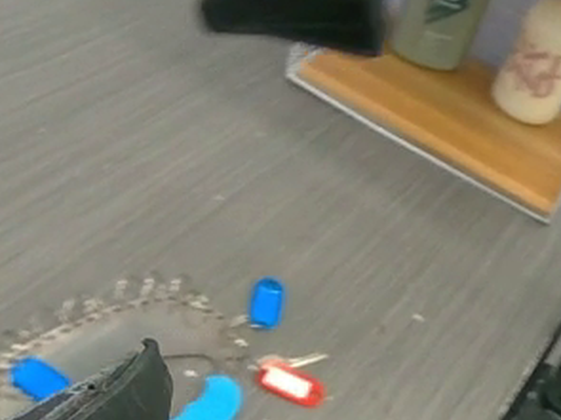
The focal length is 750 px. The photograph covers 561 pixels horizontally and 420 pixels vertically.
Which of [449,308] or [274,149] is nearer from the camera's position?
[449,308]

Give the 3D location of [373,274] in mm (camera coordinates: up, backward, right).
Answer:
(-53, -606, 77)

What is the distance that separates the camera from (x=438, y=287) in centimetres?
60.9

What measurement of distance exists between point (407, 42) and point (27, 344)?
49.9 cm

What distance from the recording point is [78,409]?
11.6 centimetres

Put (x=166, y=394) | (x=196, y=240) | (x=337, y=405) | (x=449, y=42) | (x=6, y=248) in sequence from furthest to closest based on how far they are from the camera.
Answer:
(x=449, y=42) → (x=196, y=240) → (x=6, y=248) → (x=337, y=405) → (x=166, y=394)

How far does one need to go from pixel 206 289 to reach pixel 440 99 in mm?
353

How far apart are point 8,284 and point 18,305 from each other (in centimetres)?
2.0

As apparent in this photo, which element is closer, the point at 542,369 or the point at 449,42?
the point at 542,369

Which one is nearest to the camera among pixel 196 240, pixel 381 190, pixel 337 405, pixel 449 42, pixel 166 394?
pixel 166 394

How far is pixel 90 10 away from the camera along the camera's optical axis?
2.568 ft

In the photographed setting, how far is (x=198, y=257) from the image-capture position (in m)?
0.587

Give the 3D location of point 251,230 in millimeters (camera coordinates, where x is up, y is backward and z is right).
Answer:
(-18, -616, -21)

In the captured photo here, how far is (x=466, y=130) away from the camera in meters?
0.750

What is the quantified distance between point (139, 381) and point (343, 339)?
429mm

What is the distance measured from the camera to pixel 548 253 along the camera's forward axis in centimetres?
66.5

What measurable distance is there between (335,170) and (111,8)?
0.287 metres

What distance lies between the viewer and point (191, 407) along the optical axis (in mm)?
489

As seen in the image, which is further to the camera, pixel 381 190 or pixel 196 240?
pixel 381 190

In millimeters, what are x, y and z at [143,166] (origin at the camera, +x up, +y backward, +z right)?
(34, -646, -110)

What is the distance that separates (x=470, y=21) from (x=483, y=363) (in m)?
0.382

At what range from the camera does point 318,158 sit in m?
0.695

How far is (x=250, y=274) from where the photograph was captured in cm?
58.3
